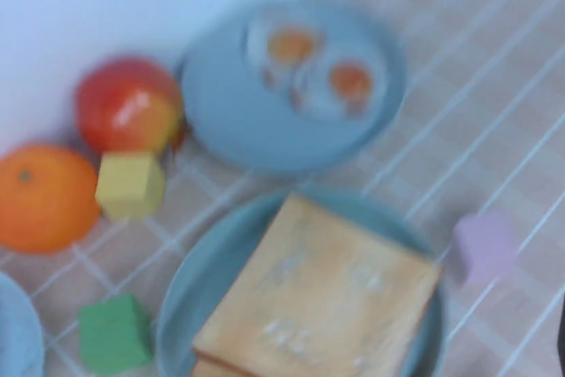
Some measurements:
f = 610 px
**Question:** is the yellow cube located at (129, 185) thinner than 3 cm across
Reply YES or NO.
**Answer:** NO

